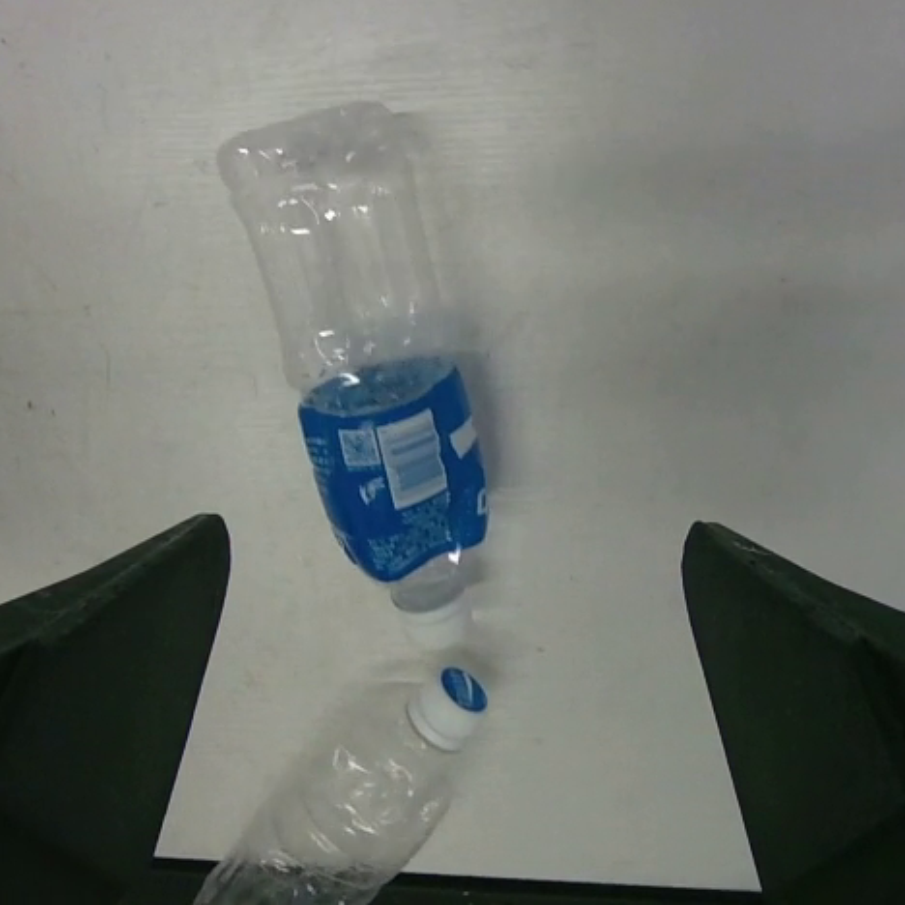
Looking at this image, is the blue label at [397, 465] narrow enough for a gripper whose fingers open to 0.03m? (yes/no)
no
depth check: moving the bottle at [345, 822] to the blue label at [397, 465], does it go closer to the camera or farther from it?
closer
Toward the blue label at [397, 465], does the bottle at [345, 822] need to move up or down in the image?
up
